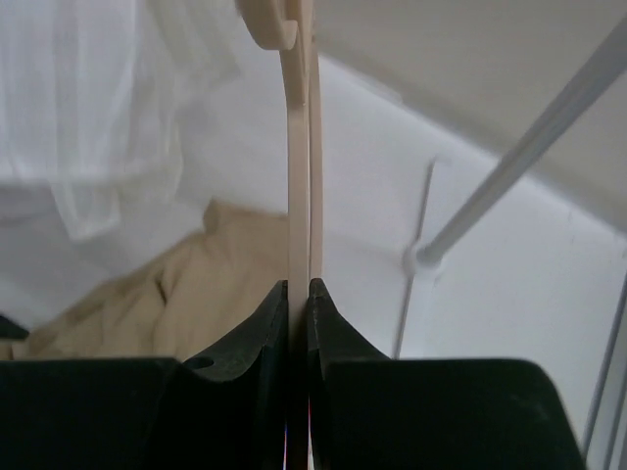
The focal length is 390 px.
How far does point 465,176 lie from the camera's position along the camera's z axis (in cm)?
64.1

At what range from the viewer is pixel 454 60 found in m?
0.608

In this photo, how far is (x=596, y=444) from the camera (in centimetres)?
49.5

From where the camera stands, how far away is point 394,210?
59.7cm

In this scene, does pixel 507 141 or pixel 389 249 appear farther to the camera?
pixel 507 141

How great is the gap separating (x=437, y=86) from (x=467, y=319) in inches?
15.52

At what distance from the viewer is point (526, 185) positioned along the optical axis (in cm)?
65.1

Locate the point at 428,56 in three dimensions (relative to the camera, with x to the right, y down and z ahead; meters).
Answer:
(0.184, -0.296, 0.627)

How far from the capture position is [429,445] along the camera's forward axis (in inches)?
1.19

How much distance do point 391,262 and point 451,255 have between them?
0.095 m

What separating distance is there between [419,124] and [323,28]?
24.9 cm

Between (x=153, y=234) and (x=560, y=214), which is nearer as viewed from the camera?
(x=153, y=234)

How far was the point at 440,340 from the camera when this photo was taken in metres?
0.518

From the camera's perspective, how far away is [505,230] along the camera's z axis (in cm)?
60.6

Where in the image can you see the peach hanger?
(300, 147)

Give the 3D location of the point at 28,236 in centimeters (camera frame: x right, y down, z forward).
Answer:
(-38.1, -0.2, 50.8)

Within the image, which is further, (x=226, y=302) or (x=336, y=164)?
(x=336, y=164)

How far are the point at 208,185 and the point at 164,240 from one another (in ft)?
0.342
